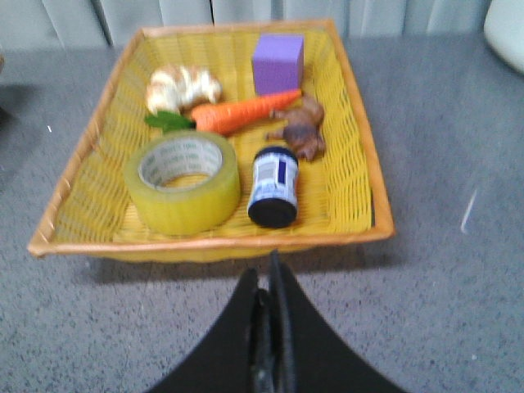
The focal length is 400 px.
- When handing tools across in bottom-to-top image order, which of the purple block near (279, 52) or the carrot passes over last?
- The purple block
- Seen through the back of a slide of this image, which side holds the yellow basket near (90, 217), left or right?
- Right
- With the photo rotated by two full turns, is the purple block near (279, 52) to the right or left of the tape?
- Right
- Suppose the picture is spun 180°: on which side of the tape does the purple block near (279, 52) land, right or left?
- Left
